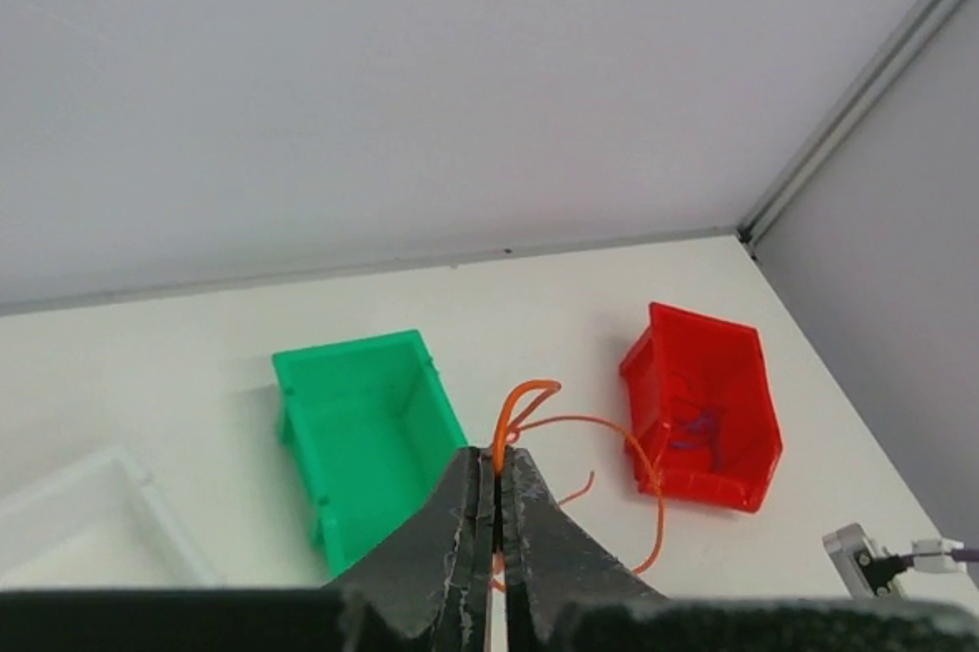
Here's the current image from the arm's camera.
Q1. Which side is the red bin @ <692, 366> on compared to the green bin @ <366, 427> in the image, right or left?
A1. right

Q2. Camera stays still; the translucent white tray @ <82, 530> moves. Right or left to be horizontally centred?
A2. right

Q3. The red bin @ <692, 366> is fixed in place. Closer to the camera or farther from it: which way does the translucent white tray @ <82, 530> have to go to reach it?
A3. farther

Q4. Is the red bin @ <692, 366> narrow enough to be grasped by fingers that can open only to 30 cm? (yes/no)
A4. yes

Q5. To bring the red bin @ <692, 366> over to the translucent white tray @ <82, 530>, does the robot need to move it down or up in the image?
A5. down

